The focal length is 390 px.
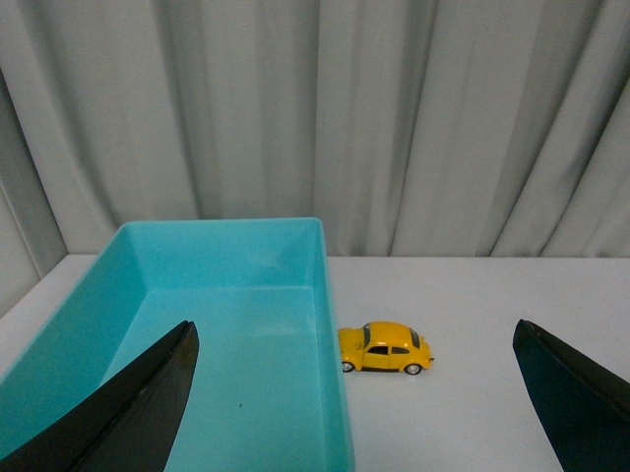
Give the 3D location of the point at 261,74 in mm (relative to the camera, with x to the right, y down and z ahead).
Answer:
(-60, -188, 440)

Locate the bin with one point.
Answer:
[227, 258]

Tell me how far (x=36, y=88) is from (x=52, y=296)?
0.833ft

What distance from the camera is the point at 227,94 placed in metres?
0.45

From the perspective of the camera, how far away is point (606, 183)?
50.2 centimetres

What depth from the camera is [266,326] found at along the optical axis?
0.46 metres

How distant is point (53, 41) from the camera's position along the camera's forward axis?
43.2 cm

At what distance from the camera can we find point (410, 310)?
1.604 ft

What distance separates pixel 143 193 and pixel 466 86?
42.0 cm

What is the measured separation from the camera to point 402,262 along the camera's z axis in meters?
0.58

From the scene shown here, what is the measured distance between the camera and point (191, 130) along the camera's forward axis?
1.598 feet

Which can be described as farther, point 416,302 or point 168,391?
point 416,302

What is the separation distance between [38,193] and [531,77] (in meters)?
0.64

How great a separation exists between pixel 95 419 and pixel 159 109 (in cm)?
45.4

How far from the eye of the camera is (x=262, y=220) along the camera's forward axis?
472mm

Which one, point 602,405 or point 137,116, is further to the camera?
point 137,116

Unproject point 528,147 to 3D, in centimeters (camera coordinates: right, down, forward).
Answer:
(26.8, -11.9, 49.0)

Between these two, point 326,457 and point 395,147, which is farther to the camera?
point 395,147
